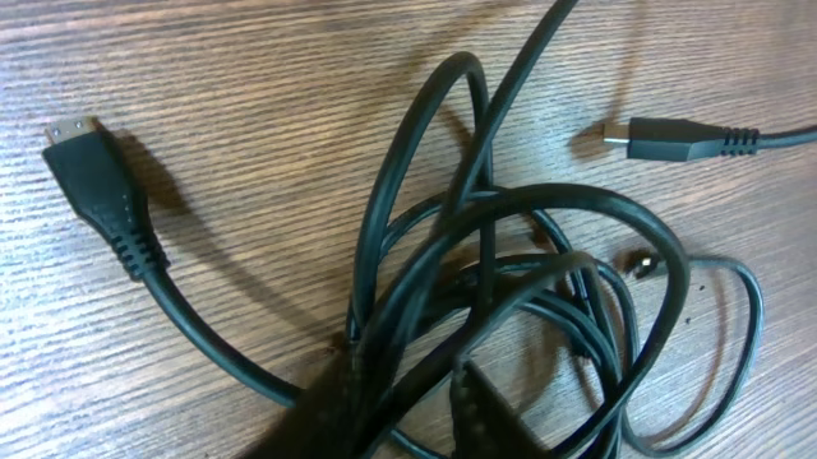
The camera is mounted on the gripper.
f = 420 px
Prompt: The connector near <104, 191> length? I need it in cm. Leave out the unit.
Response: 4.5

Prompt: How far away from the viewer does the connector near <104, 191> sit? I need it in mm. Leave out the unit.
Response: 101

